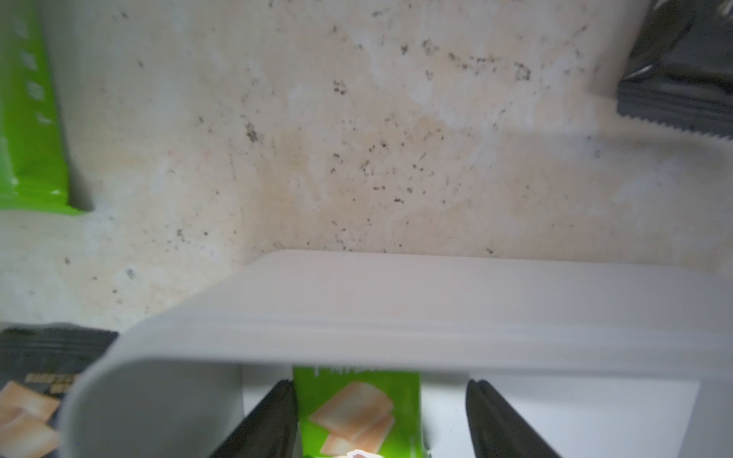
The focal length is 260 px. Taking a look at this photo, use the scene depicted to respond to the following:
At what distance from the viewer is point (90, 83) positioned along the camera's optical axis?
0.08 metres

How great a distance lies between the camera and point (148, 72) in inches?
3.18

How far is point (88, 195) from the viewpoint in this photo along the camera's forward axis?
0.09 m

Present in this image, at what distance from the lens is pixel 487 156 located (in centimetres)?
8.5

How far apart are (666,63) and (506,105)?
0.04 m

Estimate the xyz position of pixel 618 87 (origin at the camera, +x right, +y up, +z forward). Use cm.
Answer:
(7.6, 4.2, 7.8)

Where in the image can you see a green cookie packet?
[357, 408]

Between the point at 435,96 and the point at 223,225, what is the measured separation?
82mm

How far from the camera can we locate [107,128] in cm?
8.4

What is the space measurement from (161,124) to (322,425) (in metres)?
0.10

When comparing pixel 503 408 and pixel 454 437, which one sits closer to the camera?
pixel 503 408

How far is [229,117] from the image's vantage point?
8.3 cm

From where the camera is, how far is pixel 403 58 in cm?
7.9

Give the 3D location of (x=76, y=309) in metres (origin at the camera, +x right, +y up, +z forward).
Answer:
(-0.111, -0.026, 0.096)

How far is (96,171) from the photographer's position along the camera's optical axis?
0.285ft

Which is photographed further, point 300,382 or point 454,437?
point 454,437

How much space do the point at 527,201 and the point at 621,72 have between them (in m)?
0.04
